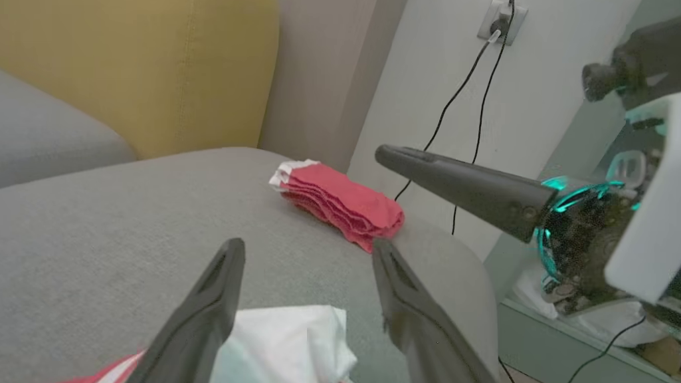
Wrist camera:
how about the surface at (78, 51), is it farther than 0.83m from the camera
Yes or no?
no

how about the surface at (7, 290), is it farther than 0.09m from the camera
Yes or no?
yes

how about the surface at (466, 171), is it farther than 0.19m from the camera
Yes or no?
no

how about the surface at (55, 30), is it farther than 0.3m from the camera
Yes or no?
yes

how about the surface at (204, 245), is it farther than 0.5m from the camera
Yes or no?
no

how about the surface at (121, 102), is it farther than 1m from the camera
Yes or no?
no

